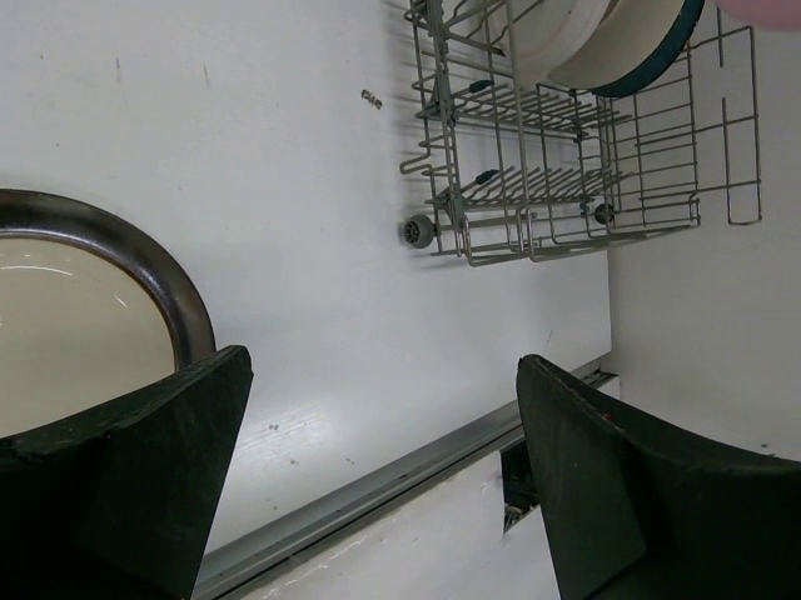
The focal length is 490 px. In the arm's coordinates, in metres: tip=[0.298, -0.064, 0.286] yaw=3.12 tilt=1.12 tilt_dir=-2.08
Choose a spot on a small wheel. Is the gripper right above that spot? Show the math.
Small wheel: pixel (418, 230)
Going straight down, the gripper lands at: (129, 336)
Offset right in the picture ≈ 0.270 m
Offset up in the picture ≈ 0.108 m
Picture right, in the arm's axes = (cos(yaw), sin(yaw)) = (cos(3.12), sin(3.12)) = (-1.000, 0.022)
Picture up, in the arm's axes = (-sin(yaw), cos(yaw)) = (-0.022, -1.000)
Move = offset right × picture right + offset up × picture up = 0.270 × (-1.000, 0.022) + 0.108 × (-0.022, -1.000) = (-0.272, -0.102) m
Target = tip + move = (0.298, -0.064) + (-0.272, -0.102) = (0.026, -0.166) m
Distance to move = √((-0.272)² + (-0.102)²) = 0.290 m
Lined up (within 0.02 m)? 0.290 ≥ 0.02, so no
